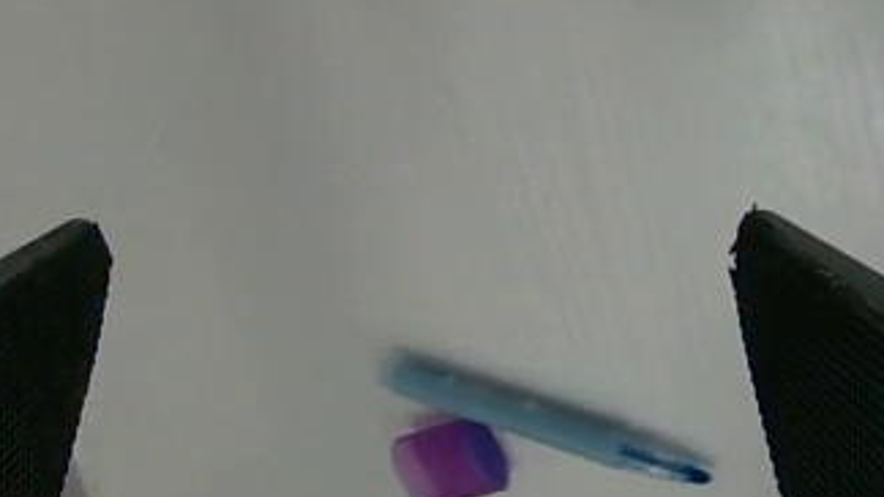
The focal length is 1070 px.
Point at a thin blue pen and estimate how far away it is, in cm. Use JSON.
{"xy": [582, 432], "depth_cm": 31.4}
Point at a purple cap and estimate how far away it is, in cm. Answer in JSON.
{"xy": [448, 465], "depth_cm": 33.3}
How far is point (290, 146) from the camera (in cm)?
34.1
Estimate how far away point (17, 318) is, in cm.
11.7
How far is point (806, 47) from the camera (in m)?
0.259
